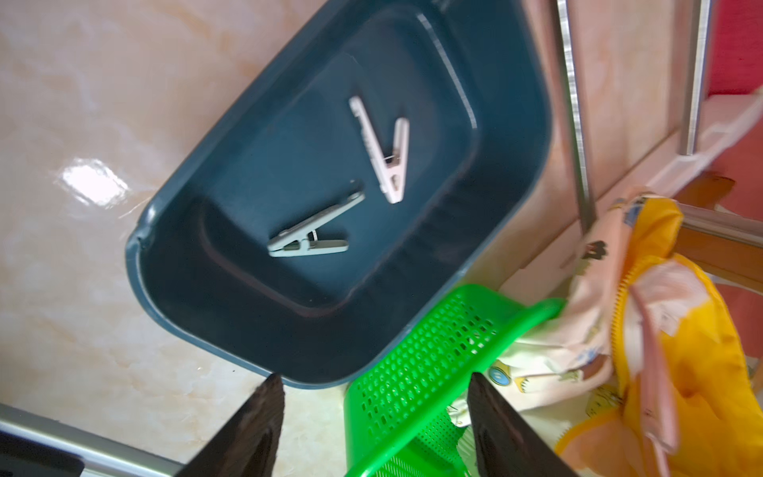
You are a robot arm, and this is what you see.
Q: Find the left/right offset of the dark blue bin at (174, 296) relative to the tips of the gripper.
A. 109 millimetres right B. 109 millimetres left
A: B. 109 millimetres left
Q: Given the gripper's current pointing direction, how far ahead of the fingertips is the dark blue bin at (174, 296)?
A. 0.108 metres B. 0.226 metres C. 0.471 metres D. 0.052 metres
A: D. 0.052 metres
